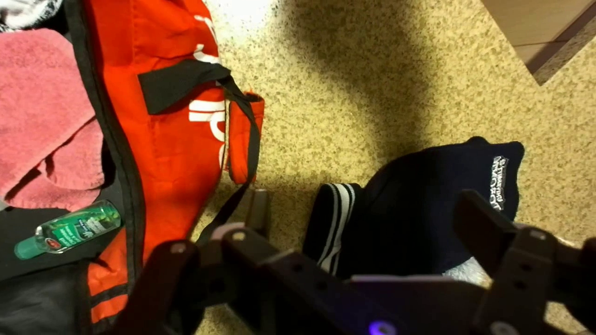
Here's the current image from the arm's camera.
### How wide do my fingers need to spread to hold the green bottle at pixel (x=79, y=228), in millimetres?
The width across the green bottle at pixel (x=79, y=228) works out to 39 mm.

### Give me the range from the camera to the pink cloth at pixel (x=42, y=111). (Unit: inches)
From the viewpoint of this photo, the pink cloth at pixel (x=42, y=111) is 12.8 in away.

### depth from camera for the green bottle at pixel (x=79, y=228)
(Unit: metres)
From the viewpoint of this photo, the green bottle at pixel (x=79, y=228) is 0.386 m away.

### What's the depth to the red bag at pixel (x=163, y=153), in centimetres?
The distance from the camera to the red bag at pixel (x=163, y=153) is 33.0 cm.

